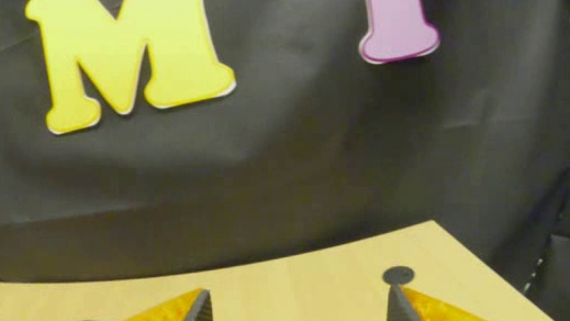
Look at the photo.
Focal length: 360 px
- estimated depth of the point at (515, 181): 0.730 m
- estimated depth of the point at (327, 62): 0.608 m
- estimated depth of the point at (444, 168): 0.704 m
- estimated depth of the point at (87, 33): 0.552 m
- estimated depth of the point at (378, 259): 0.653 m
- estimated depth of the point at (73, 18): 0.539 m
